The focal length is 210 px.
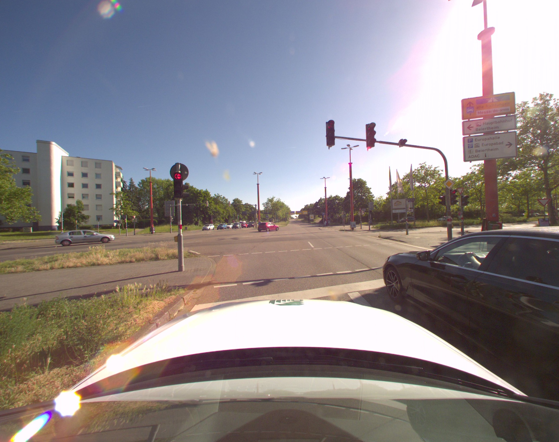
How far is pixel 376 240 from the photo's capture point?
51.7 feet

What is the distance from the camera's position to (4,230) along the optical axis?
43736 mm

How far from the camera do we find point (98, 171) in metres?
55.5

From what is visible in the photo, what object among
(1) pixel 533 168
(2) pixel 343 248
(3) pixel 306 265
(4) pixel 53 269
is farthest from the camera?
(1) pixel 533 168

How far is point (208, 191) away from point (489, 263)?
7032 cm

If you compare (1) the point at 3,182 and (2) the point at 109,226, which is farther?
(2) the point at 109,226

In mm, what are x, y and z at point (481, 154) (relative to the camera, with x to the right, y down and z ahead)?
(9036, -2942, 9564)

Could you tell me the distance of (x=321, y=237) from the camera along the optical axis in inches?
754

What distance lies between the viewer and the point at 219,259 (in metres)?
8.92

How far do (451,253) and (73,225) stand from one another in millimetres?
60856

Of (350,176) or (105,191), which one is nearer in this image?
(350,176)

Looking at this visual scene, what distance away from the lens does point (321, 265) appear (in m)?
7.29

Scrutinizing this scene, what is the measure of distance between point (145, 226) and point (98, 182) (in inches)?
622

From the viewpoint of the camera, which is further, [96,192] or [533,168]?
[96,192]

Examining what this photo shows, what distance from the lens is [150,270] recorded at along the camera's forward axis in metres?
6.95

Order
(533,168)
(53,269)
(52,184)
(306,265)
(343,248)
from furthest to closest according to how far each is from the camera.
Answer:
(52,184), (533,168), (343,248), (53,269), (306,265)

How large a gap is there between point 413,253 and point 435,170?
3996cm

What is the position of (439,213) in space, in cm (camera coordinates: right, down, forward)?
(5248, -219, 7035)

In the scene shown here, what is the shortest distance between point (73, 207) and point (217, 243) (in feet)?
157

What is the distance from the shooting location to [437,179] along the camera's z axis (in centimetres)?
3424

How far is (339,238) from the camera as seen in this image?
17.6m

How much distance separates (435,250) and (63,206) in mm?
75134

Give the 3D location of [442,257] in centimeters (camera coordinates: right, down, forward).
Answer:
(223, 52, 293)
